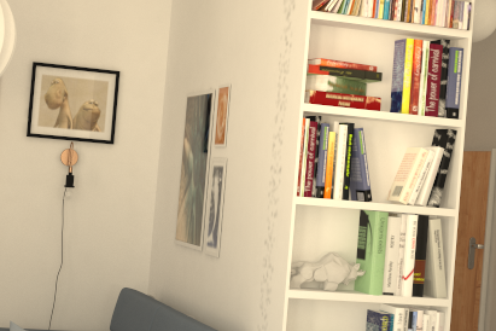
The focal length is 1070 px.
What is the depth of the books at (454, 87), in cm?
436.0
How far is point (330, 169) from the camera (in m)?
4.200
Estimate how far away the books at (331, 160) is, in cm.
423.5
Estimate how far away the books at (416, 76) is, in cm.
433.1
